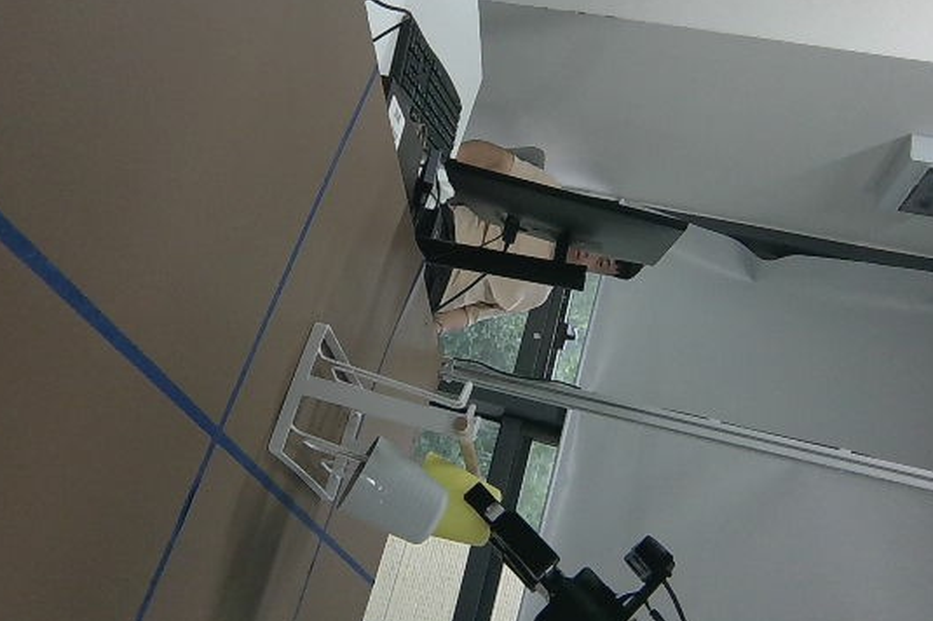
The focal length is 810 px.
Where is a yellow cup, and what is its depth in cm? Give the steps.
Position in the image: (463, 527)
Endpoints: (444, 537), (465, 471)
Size in the image = sqrt((465 - 444)^2 + (537 - 471)^2) = 69 px
Physical size ≈ 6.7 cm
Depth = focal length * physical size / size in the image = 810 * 6.7 / 69 = 78.7 cm
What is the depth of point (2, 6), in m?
0.343
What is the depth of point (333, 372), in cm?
84.5
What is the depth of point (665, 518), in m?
2.578
